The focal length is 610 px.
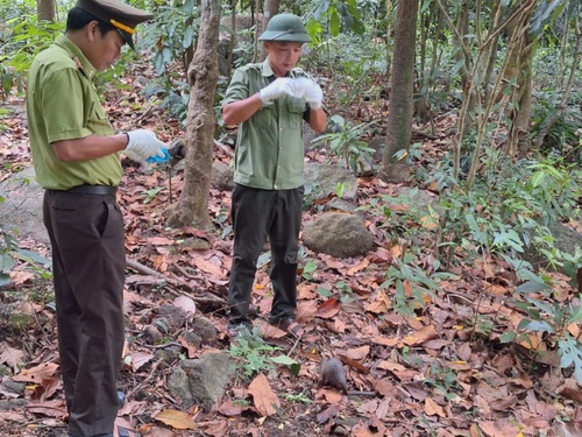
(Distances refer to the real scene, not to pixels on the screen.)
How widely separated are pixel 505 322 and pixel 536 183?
966 mm

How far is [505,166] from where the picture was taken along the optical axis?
521 cm

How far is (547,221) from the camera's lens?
4676mm

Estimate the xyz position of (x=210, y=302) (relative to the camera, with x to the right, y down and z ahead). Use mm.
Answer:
(-517, 535, 3865)

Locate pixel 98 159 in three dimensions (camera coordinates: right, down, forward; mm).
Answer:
(-740, -228, 2320)

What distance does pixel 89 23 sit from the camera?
2.27 m

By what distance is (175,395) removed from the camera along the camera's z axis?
117 inches

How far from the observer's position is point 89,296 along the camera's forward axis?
234 centimetres

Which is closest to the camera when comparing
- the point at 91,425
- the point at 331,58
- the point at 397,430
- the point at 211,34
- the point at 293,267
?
the point at 91,425

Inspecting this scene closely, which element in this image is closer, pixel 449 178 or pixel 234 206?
pixel 234 206

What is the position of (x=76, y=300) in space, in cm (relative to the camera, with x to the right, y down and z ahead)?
(-87, 33, 243)

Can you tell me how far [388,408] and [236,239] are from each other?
126cm

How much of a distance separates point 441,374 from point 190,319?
1.52 m

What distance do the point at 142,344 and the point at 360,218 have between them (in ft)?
7.84

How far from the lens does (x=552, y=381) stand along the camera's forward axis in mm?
3704

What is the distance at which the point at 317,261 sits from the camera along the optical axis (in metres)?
4.72

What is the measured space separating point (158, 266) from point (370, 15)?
6.78 metres

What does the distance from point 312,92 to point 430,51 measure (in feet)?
23.2

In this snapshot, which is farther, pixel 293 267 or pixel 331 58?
pixel 331 58

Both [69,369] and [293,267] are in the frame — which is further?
[293,267]

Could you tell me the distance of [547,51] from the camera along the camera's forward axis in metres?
9.96

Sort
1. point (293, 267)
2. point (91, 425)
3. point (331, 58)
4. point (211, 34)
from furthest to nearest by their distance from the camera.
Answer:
point (331, 58) → point (211, 34) → point (293, 267) → point (91, 425)

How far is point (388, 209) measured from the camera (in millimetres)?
5029
